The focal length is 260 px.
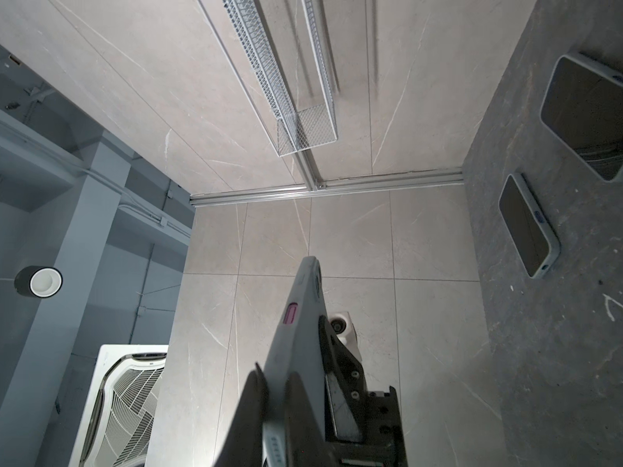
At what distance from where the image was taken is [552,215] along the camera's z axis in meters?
0.394

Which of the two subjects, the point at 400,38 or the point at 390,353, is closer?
the point at 400,38

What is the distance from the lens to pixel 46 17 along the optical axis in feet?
1.342

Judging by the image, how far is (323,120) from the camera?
0.560 meters

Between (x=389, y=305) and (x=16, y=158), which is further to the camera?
(x=16, y=158)

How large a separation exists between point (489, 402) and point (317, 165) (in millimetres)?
696

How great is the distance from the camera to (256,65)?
1.583ft

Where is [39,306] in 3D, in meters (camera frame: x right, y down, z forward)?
(-1.796, 0.457, 1.483)

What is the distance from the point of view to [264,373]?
0.303 feet

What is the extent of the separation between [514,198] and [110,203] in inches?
101.09

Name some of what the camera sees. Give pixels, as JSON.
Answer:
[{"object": "small pink side button", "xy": [291, 315]}]

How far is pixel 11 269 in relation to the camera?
1.676 metres

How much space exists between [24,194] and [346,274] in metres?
2.688

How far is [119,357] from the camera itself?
1.766 meters

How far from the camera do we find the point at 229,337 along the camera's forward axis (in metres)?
0.826

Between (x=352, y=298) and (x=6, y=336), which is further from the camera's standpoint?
(x=6, y=336)

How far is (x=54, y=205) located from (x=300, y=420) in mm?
2694

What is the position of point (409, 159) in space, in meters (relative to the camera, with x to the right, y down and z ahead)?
(0.267, -0.196, 0.787)
